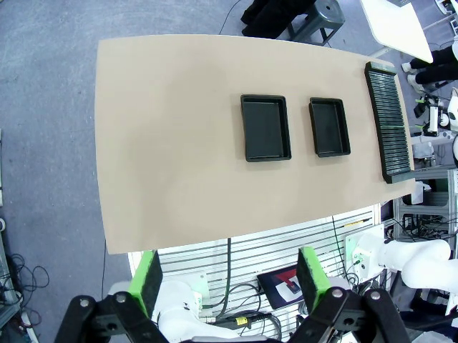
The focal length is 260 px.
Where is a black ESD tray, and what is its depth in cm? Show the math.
Location: (265, 116)
Edge pixels: (263, 95), (268, 160)
Apparent size = √((268 - 263)² + (160 - 95)²) = 65 px
Physical size ≈ 18.7 cm
Distance = focal length · physical size / apparent size = 260 · 18.7 / 65 = 74.8 cm
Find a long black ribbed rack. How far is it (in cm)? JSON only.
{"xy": [396, 171], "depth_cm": 86.8}
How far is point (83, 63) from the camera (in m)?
1.348
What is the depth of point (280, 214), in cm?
74.0
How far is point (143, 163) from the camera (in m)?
0.635
